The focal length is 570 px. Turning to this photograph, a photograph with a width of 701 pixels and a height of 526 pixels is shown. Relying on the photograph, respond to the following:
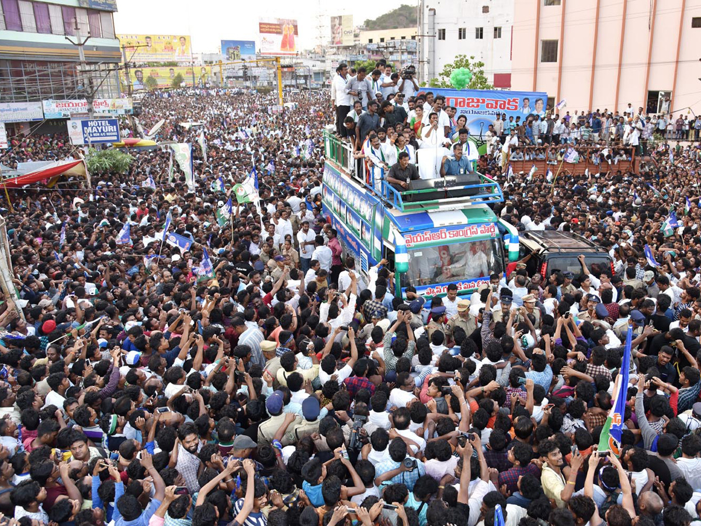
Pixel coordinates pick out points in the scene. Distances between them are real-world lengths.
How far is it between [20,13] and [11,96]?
308 inches

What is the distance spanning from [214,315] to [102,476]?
2.89 metres

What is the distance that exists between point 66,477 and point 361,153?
7.20 meters

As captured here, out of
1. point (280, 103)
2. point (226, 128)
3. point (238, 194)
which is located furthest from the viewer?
point (280, 103)

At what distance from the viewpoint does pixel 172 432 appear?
15.2ft

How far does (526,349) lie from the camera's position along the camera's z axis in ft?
21.0

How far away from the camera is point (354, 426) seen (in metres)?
4.86

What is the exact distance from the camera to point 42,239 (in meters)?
12.1

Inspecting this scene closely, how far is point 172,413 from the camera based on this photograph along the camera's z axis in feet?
16.6

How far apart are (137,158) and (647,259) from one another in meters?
21.4

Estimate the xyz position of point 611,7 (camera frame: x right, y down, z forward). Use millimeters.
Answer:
(13155, -12860, 28672)

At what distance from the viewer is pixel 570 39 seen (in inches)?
1212

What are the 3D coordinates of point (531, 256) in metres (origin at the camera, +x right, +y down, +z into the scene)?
(3.11, -0.11, 9.75)

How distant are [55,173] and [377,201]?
12.6m

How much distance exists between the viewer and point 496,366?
19.1 feet

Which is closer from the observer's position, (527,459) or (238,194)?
(527,459)

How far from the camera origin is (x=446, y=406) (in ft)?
17.0

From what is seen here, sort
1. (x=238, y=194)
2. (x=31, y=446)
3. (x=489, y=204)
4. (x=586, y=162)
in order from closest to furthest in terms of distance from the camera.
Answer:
(x=31, y=446) → (x=489, y=204) → (x=238, y=194) → (x=586, y=162)

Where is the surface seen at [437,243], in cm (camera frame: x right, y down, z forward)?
(128, -29, 839)

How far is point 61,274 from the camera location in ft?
31.0

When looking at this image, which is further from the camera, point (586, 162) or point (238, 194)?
point (586, 162)

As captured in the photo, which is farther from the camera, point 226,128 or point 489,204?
point 226,128

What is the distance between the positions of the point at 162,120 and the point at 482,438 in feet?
140
